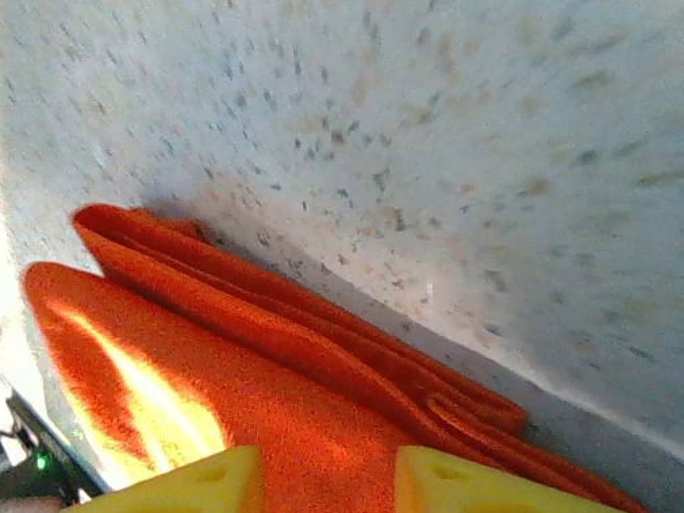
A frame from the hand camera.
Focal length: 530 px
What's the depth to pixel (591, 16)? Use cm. 7.1 centimeters
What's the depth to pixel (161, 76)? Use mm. 138 millimeters
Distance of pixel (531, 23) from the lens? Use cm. 7.6 centimeters
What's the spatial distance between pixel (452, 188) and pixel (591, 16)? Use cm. 3.3 centimeters
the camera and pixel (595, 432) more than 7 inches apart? no
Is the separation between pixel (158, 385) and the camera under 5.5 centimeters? no
